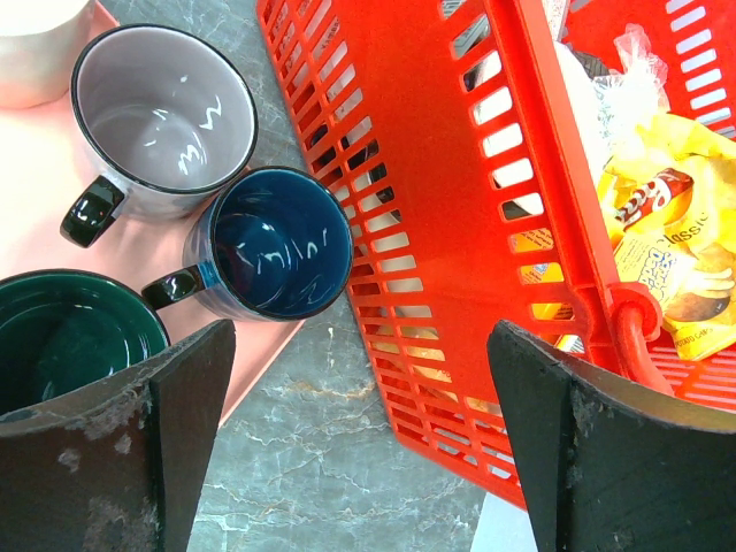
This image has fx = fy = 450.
<question>From the camera's view, which of left or right makes the statement 'the navy mug at pixel (269, 250) lies to the ___ of the green mug at pixel (75, 327)' true?</question>
<answer>right</answer>
<question>Suppose a check flags an error unless the navy mug at pixel (269, 250) sits right of the gripper from the camera's view. Would the check pass?</question>
<answer>no</answer>
<question>If a plan requires the green mug at pixel (75, 327) to be right of the gripper in the camera view, is that requirement met?</question>
<answer>no</answer>
